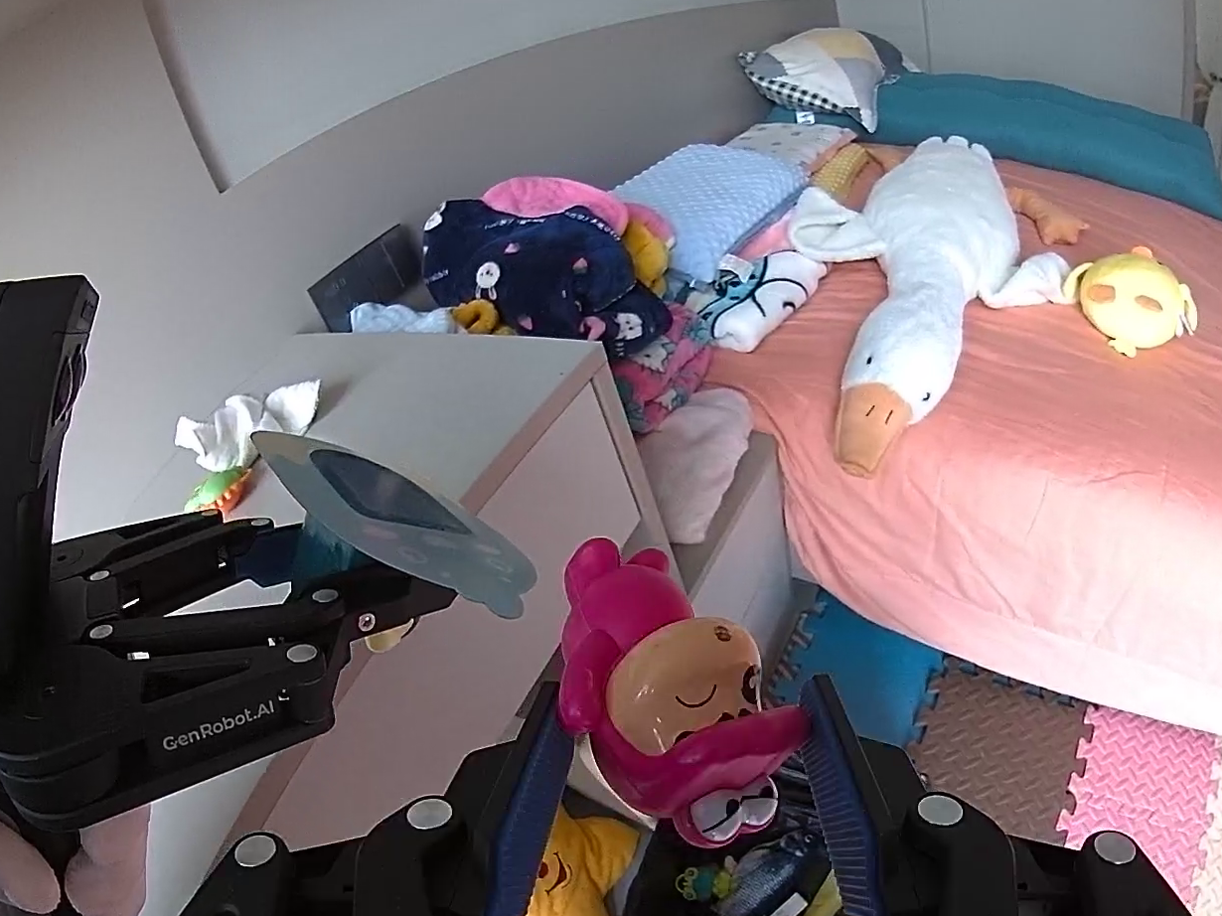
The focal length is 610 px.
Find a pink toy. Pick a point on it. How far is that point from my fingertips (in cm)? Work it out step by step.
Where the fingertips would meet: pixel (692, 711), depth ≈ 12.9 cm
Pink toy: pixel (676, 711), depth ≈ 10.3 cm
Forward = object depth − fingertip depth = 10.3 − 12.9 = -2.6 cm
Right of the fingertips ≈ -0.3 cm
Down from the fingertips ≈ -0.7 cm
Distance = √(forward² + right² + down²) = √((-2.6)² + (-0.3)² + (-0.7)²) = 2.7 cm
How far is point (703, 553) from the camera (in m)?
0.69
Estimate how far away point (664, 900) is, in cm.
70.3
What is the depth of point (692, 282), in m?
0.80
